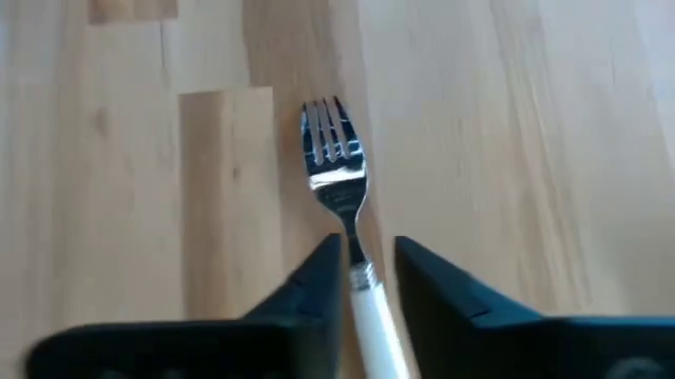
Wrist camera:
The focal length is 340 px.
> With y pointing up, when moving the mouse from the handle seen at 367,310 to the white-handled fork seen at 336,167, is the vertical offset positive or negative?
Positive
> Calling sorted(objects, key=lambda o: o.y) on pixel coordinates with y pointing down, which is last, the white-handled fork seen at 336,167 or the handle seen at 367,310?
The handle
